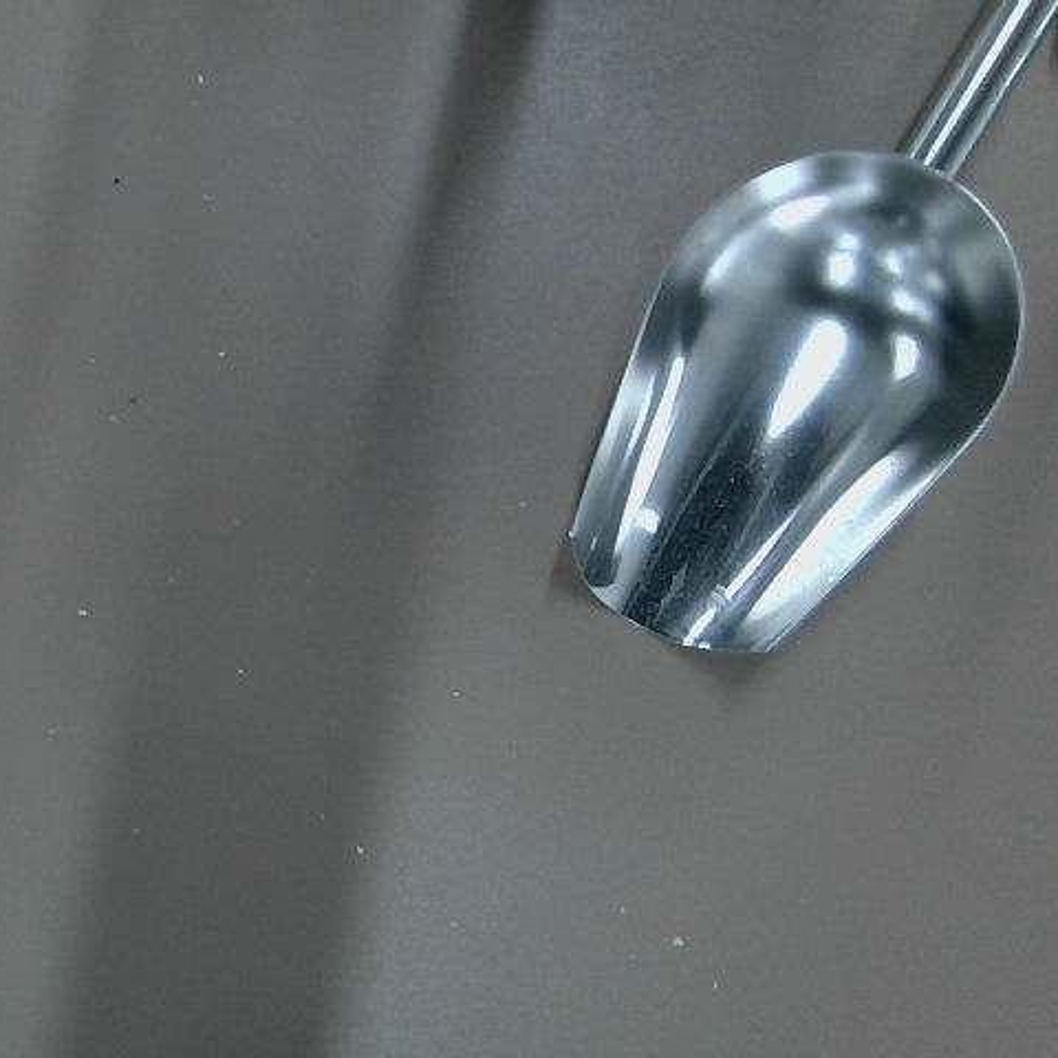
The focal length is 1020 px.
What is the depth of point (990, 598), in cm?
31.6
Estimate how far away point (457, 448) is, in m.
0.328
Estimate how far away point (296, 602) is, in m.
0.331
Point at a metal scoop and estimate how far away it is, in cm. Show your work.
Pixel: (834, 325)
Opposite edges: (723, 201), (973, 434)
Apparent size = sqrt((973 - 723)^2 + (434 - 201)^2) = 342 px
Actual size: about 9.5 cm
Depth = focal length * actual size / apparent size = 1020 * 9.5 / 342 = 28.3 cm
